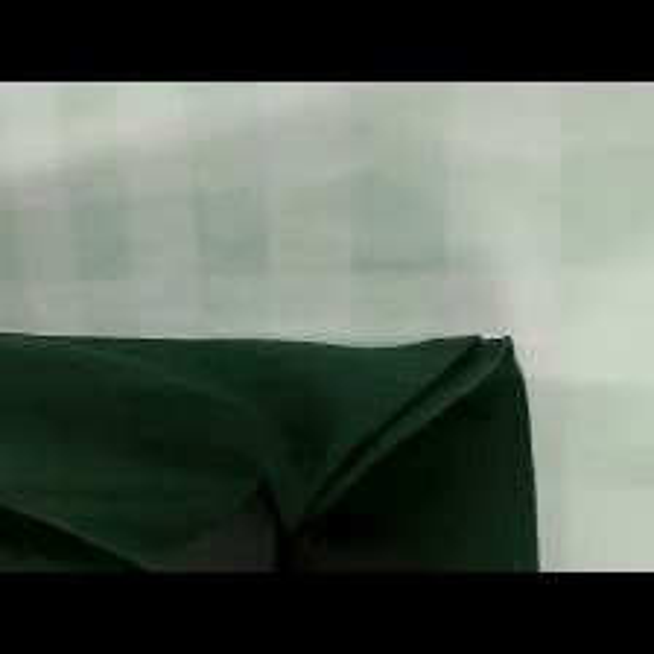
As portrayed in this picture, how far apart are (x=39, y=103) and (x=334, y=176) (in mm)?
172

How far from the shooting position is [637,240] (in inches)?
9.13

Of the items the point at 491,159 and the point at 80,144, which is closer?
the point at 491,159

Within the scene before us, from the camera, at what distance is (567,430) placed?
25.6 cm

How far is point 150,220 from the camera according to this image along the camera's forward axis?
33.1cm

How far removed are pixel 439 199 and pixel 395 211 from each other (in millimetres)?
18

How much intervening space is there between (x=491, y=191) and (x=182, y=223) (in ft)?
0.478

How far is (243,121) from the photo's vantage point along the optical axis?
294 mm

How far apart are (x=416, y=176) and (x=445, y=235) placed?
26 mm

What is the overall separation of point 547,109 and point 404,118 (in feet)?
0.172

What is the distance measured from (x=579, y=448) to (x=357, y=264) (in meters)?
0.114

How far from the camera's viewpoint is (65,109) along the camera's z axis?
34.0 cm

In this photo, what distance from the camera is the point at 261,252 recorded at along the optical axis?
306 mm

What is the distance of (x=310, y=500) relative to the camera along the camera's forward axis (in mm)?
173

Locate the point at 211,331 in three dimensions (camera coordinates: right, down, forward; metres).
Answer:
(-0.036, -0.016, 0.329)

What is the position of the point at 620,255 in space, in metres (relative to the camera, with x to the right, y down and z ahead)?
(0.118, -0.038, 0.236)

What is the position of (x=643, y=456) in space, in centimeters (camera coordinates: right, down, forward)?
(13.1, 3.4, 24.5)

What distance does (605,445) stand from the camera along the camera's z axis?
9.85 inches

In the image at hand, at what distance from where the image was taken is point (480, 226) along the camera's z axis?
256 mm
